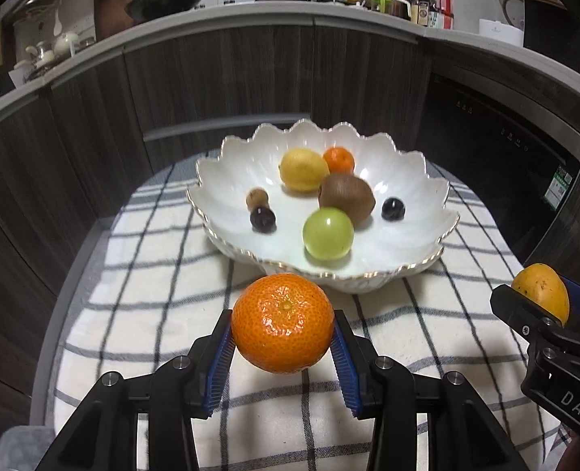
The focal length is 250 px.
Query: Which is nearer to the camera, would you say: the point at (223, 242) or the bowl at (426, 196)?
Result: The point at (223, 242).
Query: Quick one: the point at (352, 131) or the point at (249, 71), which is farther out from the camera?
Result: The point at (249, 71).
Query: Of the point at (463, 129) and the point at (105, 140), which one is farther from the camera?
Result: The point at (105, 140).
Query: whats closer to the camera the point at (390, 82) or the point at (352, 249)
Result: The point at (352, 249).
